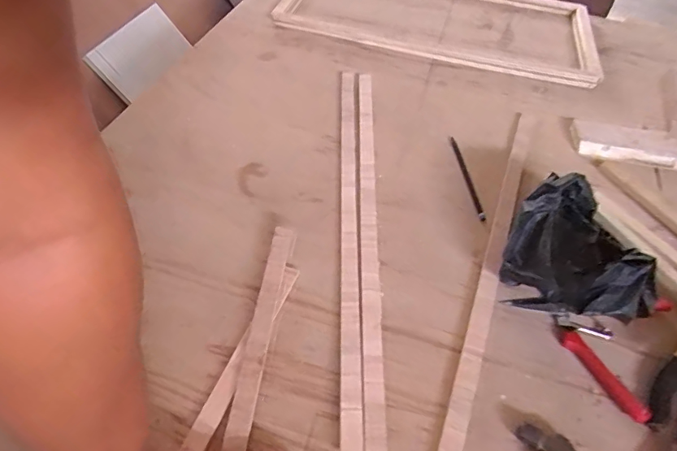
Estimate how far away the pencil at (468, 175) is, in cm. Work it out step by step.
Opposite edges: (451, 137), (484, 222)
Physical size across the line of sight ≈ 13.4 cm
Apparent size = sqrt((484 - 451)^2 + (222 - 137)^2) = 91 px
Focal length ≈ 470 px
Depth = focal length * physical size / apparent size = 470 * 13.4 / 91 = 69.2 cm
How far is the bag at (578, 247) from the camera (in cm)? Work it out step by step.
Opposite edges: (499, 268), (656, 268)
Physical size across the line of sight ≈ 17.9 cm
Apparent size = 656 - 499 = 157 px
Depth = focal length * physical size / apparent size = 470 * 17.9 / 157 = 53.6 cm
